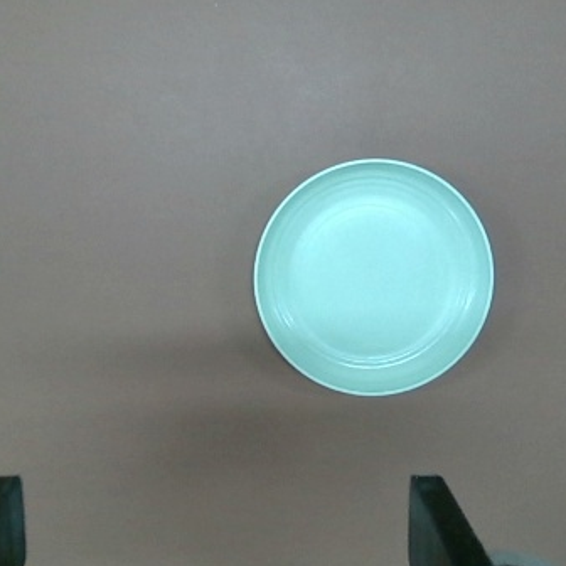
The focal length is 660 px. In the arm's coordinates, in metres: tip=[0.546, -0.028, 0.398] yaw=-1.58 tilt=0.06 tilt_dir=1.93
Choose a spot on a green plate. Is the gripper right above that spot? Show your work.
Green plate: pixel (373, 261)
Going straight down, the gripper lands at: (271, 267)
Gap right in the image ≈ 0.086 m
Gap up in the image ≈ 0.001 m
Image right, in the arm's axes = (cos(yaw), sin(yaw)) = (cos(-1.58), sin(-1.58)) = (-0.009, -1.000)
Image up, in the arm's axes = (-sin(yaw), cos(yaw)) = (1.000, -0.009)
Move = gap right × image right + gap up × image up = 0.086 × (-0.009, -1.000) + 0.001 × (1.000, -0.009) = (0.000, -0.086) m
New position = tip + move = (0.546, -0.028) + (0.000, -0.086) = (0.546, -0.114) m
Distance to move = √(0.000² + (-0.086)²) = 0.086 m
Lined up (within 0.02 m)? 0.086 ≥ 0.02, so no
